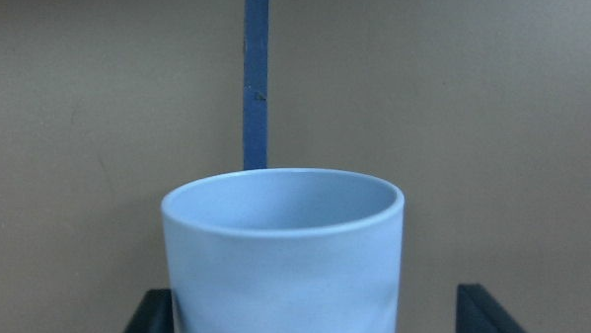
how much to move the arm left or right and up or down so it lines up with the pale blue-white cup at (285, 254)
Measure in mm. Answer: left 9 millimetres and up 27 millimetres
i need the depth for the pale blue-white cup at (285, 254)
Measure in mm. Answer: 129 millimetres
